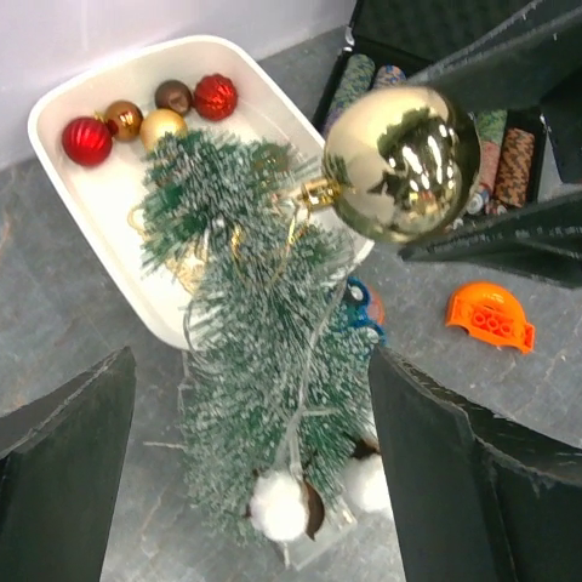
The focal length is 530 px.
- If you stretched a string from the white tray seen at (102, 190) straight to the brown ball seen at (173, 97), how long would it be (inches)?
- 5.7 in.
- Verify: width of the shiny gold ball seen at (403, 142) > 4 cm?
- Yes.
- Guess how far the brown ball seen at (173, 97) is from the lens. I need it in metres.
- 0.638 m.
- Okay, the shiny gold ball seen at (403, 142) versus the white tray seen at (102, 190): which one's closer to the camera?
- The shiny gold ball.
